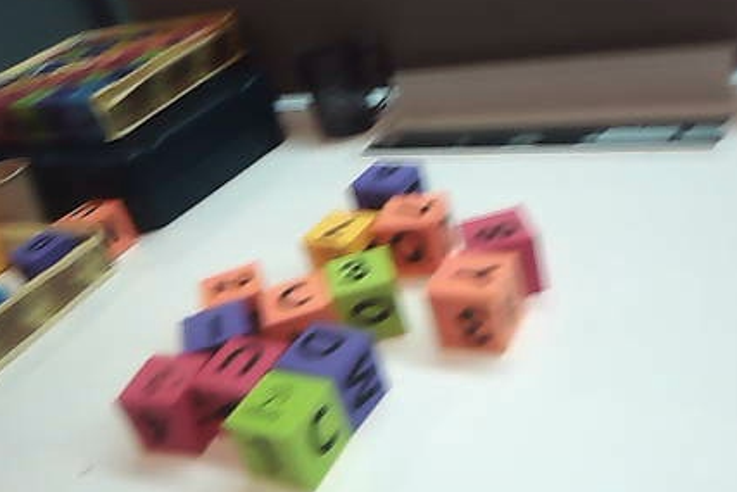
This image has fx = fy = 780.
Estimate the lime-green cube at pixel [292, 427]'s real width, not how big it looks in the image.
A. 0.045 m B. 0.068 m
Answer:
B.
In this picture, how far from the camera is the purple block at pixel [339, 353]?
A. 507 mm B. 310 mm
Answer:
A.
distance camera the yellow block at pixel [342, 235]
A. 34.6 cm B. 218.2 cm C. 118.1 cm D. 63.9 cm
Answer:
D.
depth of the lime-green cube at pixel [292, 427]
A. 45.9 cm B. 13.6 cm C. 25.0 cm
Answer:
A.
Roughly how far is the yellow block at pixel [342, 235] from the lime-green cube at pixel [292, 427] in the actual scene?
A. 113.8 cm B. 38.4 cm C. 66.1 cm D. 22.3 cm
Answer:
D.
